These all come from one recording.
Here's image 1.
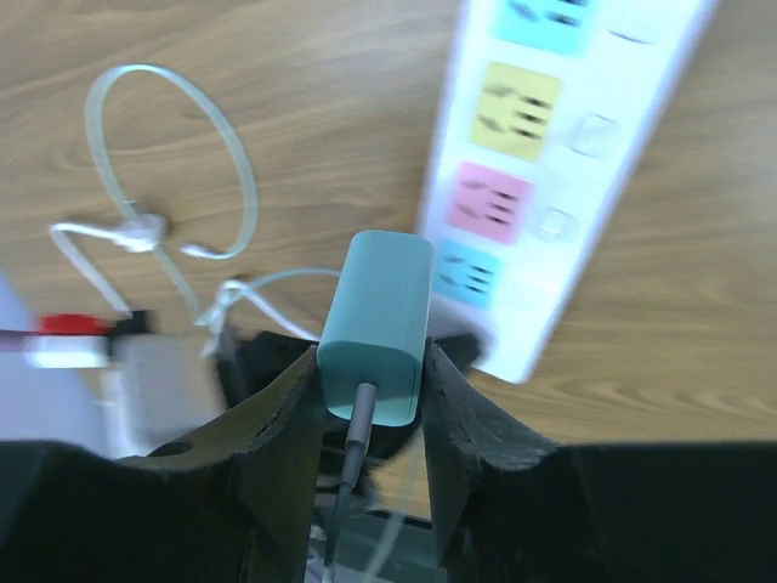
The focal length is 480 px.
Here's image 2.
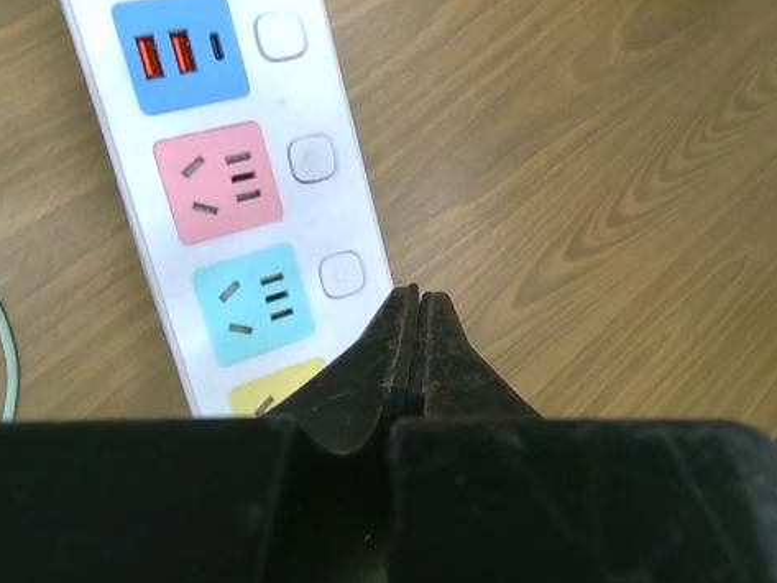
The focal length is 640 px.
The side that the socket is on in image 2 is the left.
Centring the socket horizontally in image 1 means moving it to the left.
